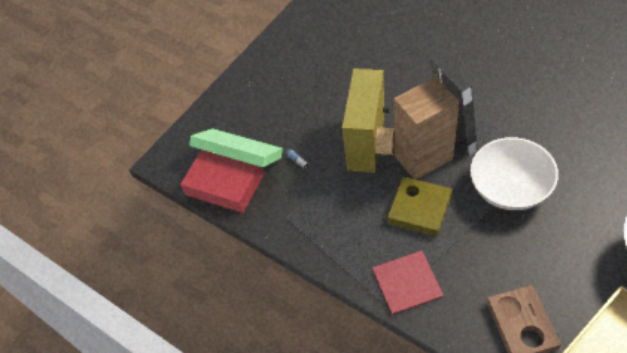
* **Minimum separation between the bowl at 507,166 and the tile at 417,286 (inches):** 5.5 inches
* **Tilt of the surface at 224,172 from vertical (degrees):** 90 degrees
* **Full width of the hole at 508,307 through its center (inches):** 1.5 inches
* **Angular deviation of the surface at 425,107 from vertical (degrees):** 89 degrees
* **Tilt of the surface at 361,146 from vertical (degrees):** 0 degrees
